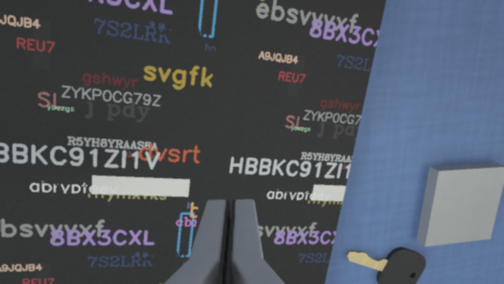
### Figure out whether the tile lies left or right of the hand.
Right.

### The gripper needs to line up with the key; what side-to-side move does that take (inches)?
Right by 3.5 inches.

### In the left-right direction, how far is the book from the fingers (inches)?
Left by 1.0 inches.

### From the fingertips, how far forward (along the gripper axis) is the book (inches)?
1.9 inches.

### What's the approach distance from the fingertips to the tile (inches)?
3.1 inches.

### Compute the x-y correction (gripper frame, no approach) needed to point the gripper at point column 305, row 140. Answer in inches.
Right by 1.2 inches, then up by 0.0 inches.

